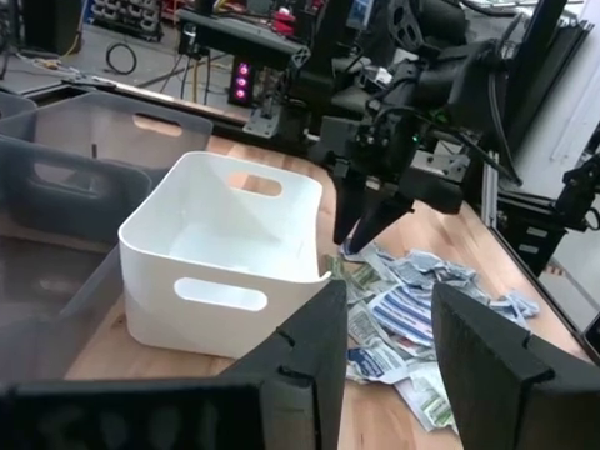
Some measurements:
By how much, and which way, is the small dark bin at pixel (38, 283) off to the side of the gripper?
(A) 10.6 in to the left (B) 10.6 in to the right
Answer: A
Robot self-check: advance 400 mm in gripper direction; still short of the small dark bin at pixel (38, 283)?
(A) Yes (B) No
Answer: B
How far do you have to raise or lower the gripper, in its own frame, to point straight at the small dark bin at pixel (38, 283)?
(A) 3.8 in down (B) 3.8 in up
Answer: A
